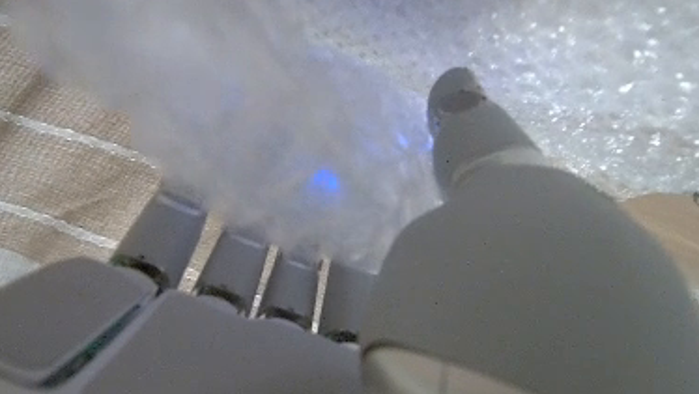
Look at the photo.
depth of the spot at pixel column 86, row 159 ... 19.9 in
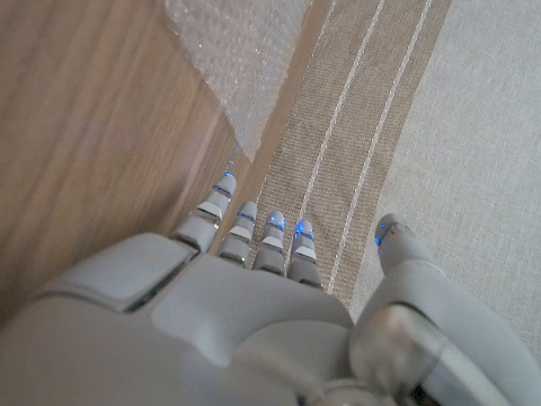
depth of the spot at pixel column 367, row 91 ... 23.7 in
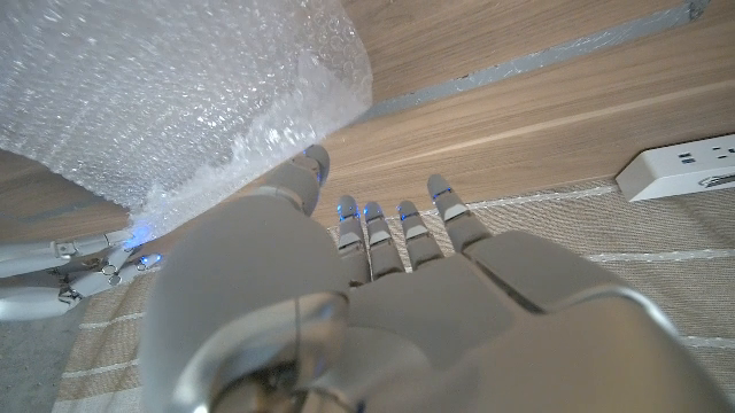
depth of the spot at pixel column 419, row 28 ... 8.8 in
